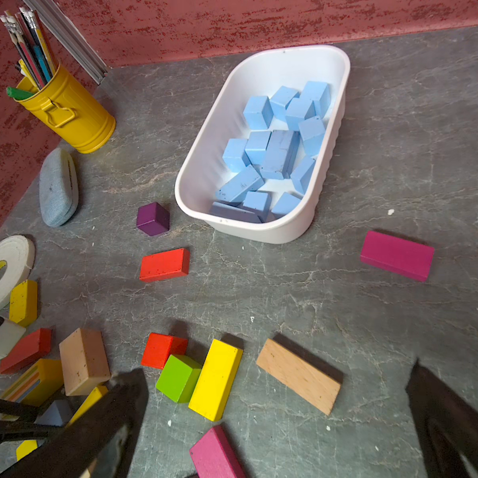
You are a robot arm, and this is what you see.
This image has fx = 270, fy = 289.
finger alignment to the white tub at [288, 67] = 1.6 centimeters to the right, 11.5 centimeters up.
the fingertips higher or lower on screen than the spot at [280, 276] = Lower.
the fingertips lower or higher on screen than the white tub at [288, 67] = Lower.
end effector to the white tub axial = 36.1 centimeters.
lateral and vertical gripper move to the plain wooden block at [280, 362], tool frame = 0.4 centimeters to the right, 11.9 centimeters down.
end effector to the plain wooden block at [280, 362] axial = 10.7 centimeters.
